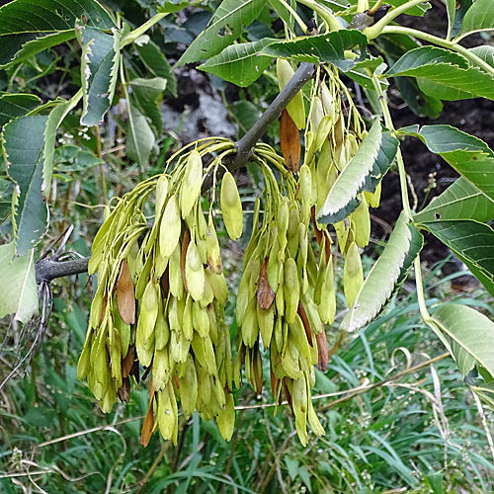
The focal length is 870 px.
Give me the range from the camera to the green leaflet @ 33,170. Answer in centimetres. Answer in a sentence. In camera coordinates, the green leaflet @ 33,170 has a depth of 50.5 cm.
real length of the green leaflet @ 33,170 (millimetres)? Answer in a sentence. A ruler laid along the green leaflet @ 33,170 would read about 80 mm.
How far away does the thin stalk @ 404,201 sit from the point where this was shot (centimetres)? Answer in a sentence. The z-distance from the camera to the thin stalk @ 404,201 is 48.2 cm.
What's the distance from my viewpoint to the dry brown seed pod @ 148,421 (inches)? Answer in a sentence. From the viewpoint of this photo, the dry brown seed pod @ 148,421 is 20.6 in away.
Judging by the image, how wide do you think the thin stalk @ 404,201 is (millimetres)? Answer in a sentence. A grasp on the thin stalk @ 404,201 requires a jaw opening of about 3 mm.
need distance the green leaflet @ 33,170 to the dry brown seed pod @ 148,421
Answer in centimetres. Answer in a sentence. The 3D distance between the green leaflet @ 33,170 and the dry brown seed pod @ 148,421 comes to 16.5 cm.
